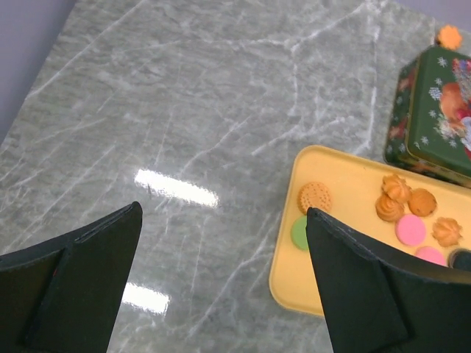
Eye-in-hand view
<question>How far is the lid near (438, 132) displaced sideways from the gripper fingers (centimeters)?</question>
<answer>Right: 26.9cm.</answer>
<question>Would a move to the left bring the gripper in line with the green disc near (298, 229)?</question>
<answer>No.</answer>
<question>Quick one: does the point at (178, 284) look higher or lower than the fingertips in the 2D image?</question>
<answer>Lower.</answer>
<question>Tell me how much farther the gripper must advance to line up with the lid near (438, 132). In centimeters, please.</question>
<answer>20.5cm.</answer>
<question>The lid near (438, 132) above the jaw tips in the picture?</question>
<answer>Yes.</answer>
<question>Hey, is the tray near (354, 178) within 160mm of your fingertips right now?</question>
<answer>No.</answer>
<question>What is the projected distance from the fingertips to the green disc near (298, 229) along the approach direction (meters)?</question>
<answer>0.110m.</answer>
